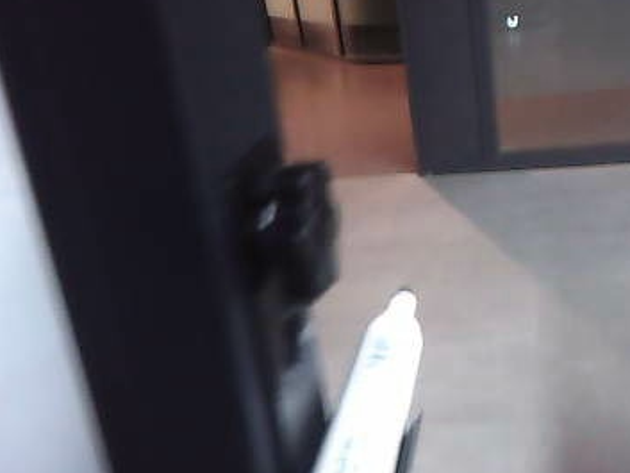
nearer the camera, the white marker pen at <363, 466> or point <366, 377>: white marker pen at <363, 466>
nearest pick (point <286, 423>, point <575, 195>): point <286, 423>
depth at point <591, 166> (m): 2.8
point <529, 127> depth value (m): 2.7
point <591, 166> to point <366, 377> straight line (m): 2.8
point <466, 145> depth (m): 2.8
